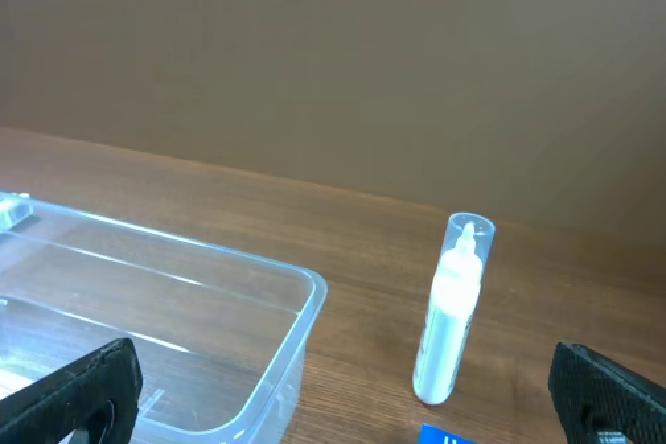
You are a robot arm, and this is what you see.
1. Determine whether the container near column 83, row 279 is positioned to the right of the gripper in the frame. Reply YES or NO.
NO
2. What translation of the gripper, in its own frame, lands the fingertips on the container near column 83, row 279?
25.2 centimetres left, then 15.3 centimetres down, then 25.3 centimetres forward
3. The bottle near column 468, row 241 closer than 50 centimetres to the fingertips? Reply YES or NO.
YES
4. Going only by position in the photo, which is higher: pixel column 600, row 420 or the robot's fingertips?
the robot's fingertips
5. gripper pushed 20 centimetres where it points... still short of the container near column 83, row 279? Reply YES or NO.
YES
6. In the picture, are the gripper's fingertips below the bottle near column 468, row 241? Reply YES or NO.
YES
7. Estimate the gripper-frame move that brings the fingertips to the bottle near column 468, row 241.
6.9 centimetres right, then 6.1 centimetres down, then 16.4 centimetres forward
